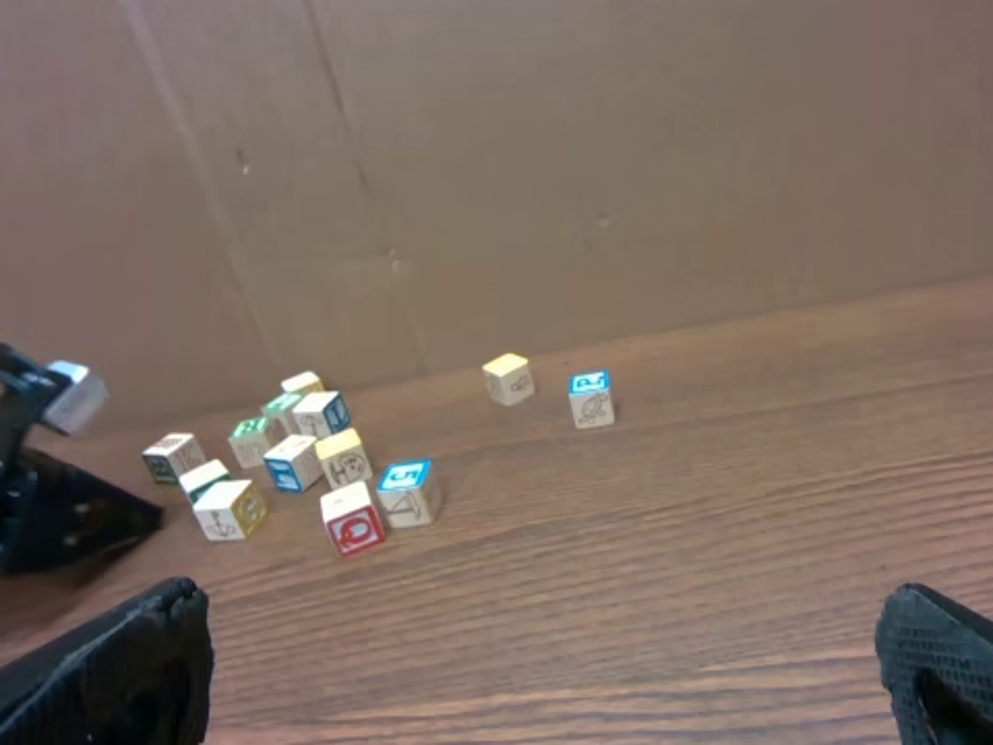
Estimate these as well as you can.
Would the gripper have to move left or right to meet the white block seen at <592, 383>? From what I can see, right.
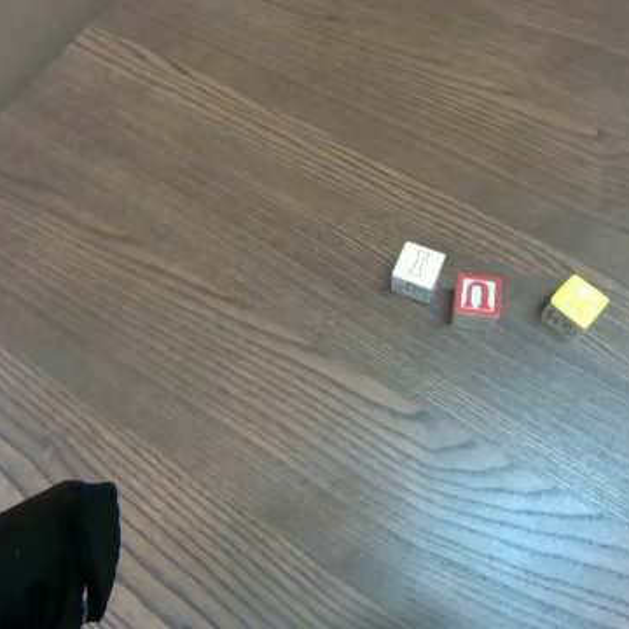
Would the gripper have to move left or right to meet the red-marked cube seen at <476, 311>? From what I can see, right.
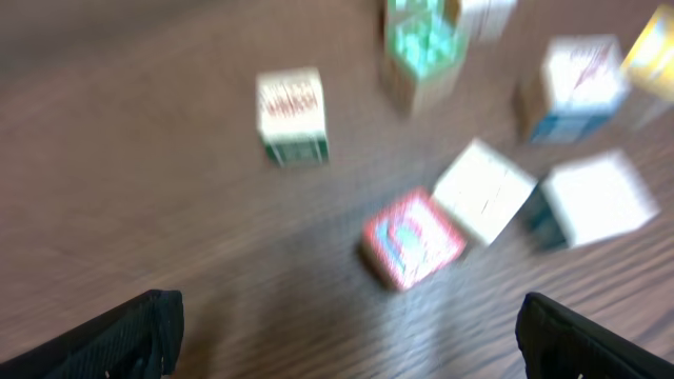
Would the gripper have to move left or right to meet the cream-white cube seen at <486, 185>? From what I can see, right.
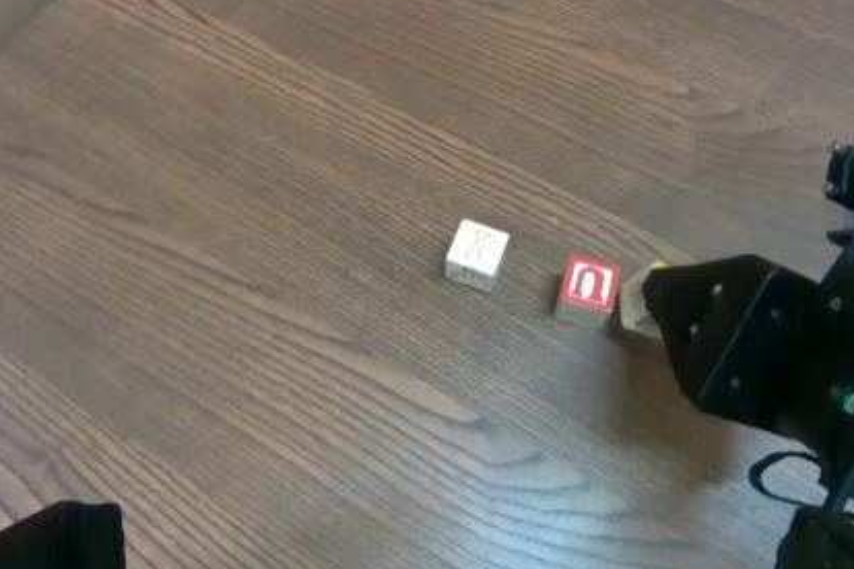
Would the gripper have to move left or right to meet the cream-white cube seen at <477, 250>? From what I can see, right.
